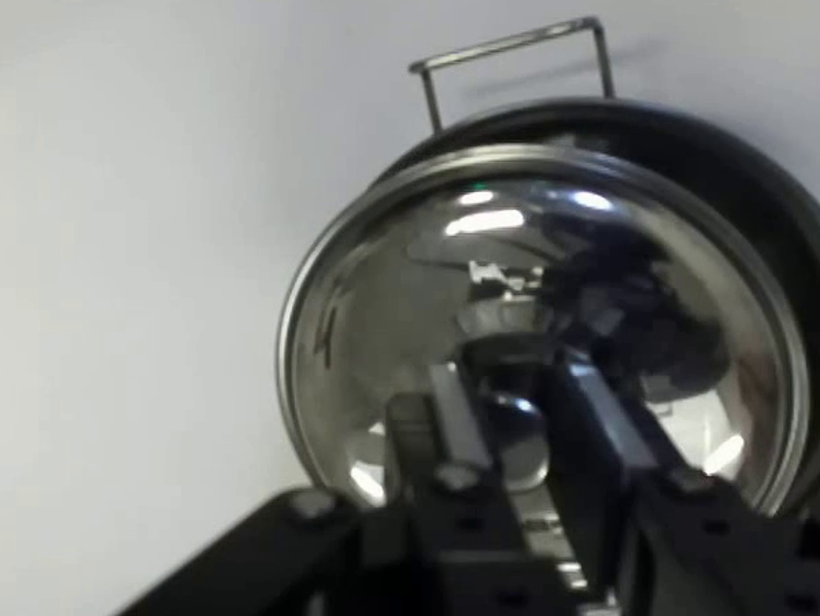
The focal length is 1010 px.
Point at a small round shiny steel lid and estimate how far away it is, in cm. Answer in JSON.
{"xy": [527, 236], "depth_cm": 18.3}
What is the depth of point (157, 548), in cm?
29.3
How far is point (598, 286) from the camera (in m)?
0.18
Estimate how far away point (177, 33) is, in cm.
23.2
